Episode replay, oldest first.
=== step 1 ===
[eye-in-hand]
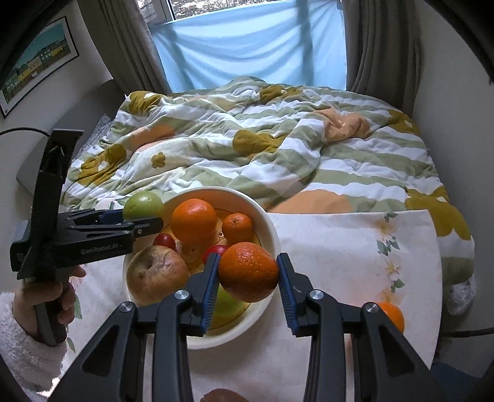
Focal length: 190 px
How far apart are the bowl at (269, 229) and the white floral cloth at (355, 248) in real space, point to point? 11.3 cm or so.
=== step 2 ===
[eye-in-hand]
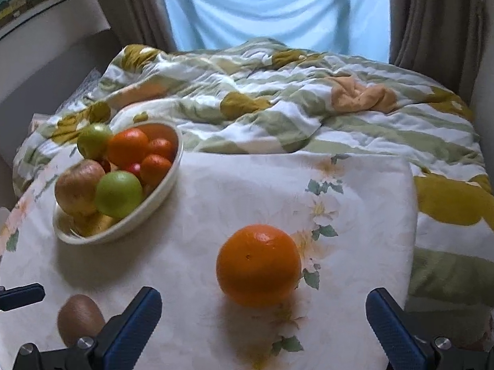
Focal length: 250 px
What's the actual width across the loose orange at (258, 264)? That'd be about 5.7 cm.
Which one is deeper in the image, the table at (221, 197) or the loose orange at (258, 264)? The table is further.
